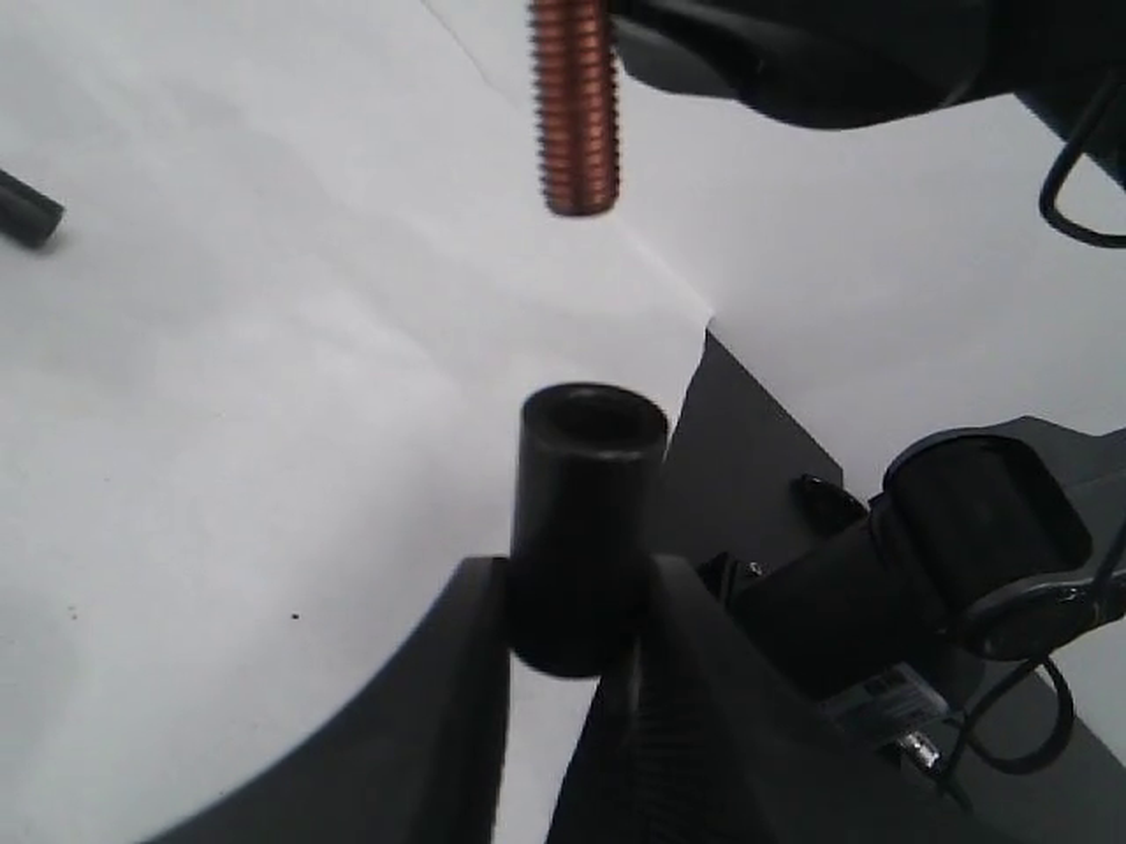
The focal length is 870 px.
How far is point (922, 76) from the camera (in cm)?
10.5
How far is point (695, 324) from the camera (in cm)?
67.1
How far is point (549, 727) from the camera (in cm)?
32.1
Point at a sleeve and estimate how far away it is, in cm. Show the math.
Pixel: (583, 528)
Edges: (571, 678), (598, 383)
Size in the image = sqrt((598 - 571)**2 + (678 - 383)**2) = 296 px
Physical size ~ 3.7 cm
Distance = focal length * physical size / size in the image = 870 * 3.7 / 296 = 10.9 cm
